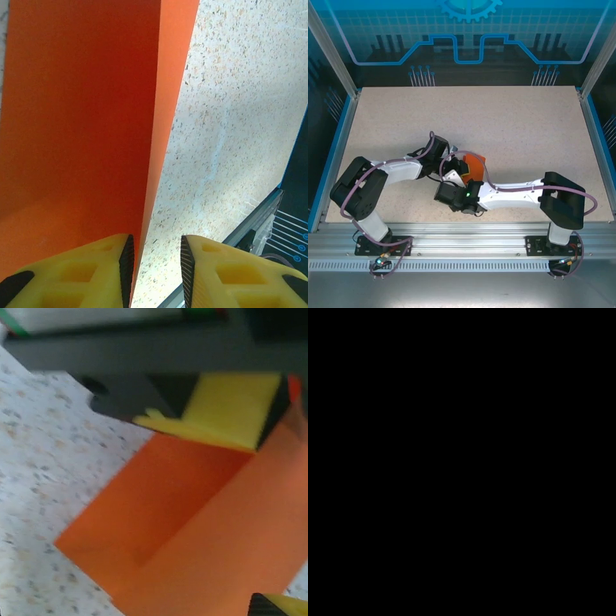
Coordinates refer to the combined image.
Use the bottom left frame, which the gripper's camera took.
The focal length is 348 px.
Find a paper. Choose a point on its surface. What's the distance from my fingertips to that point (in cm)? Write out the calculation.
Where the fingertips would meet: pixel (124, 612), depth ~ 9.3 cm
Paper: pixel (215, 542), depth ~ 15.7 cm
Ahead = object depth - fingertip depth = 15.7 - 9.3 = 6.4 cm
Right of the fingertips ~ 4.2 cm
Down from the fingertips ~ -0.8 cm
Distance = sqrt(ahead**2 + right**2 + down**2) = sqrt(6.4**2 + 4.2**2 + (-0.8)**2) = 7.7 cm
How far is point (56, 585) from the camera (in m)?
0.141
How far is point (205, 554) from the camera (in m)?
0.155
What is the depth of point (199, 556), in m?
0.154
